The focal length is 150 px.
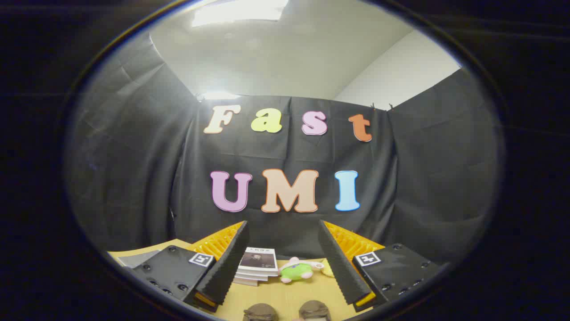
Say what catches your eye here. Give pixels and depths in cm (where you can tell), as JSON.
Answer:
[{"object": "wooden table", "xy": [285, 297]}, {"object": "green plush toy", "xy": [297, 269], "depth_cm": 44.8}]

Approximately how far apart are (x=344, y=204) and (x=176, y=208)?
47.27 inches

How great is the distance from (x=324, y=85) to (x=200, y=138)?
6.008ft

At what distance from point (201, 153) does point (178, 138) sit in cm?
25.4

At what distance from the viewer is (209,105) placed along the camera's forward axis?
1101mm

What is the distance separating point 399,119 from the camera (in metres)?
0.91

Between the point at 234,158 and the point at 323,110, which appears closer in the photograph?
the point at 234,158

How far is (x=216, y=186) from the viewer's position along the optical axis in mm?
914

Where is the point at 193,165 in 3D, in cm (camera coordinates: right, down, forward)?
(-70.3, -0.8, 91.8)

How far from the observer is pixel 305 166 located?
3.186ft

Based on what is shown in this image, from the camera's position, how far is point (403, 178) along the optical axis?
842 millimetres

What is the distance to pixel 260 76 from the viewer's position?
1.52m

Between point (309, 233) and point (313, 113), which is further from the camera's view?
point (313, 113)

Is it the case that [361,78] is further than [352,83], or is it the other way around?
[352,83]

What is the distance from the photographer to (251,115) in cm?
107.9

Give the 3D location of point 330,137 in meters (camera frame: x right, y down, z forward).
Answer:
(0.313, -0.241, 1.044)

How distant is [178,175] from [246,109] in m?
0.81

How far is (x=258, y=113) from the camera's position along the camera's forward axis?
3.553 ft
